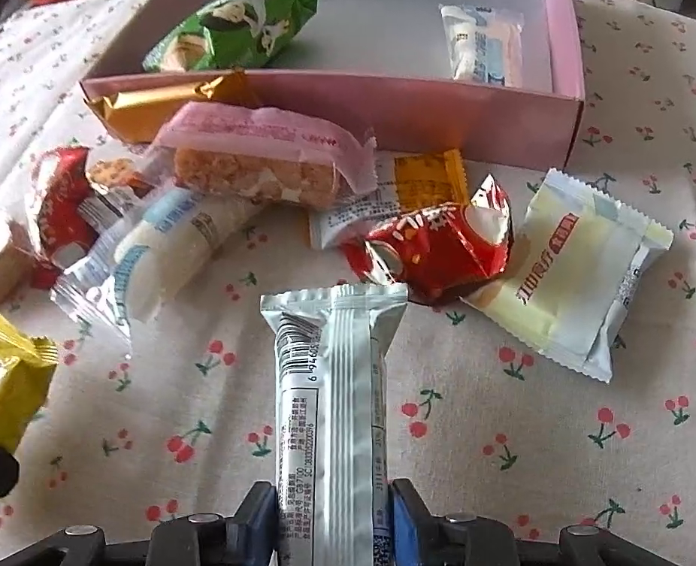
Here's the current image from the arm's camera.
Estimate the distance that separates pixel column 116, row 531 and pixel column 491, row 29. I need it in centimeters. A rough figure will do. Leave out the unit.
31
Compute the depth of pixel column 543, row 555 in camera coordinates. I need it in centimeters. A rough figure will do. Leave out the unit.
8
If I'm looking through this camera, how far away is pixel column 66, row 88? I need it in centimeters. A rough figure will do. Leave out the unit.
36
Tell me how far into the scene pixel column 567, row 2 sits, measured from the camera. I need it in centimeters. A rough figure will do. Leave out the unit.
27
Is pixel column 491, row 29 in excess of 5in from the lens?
Yes.
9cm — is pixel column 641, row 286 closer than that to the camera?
No.
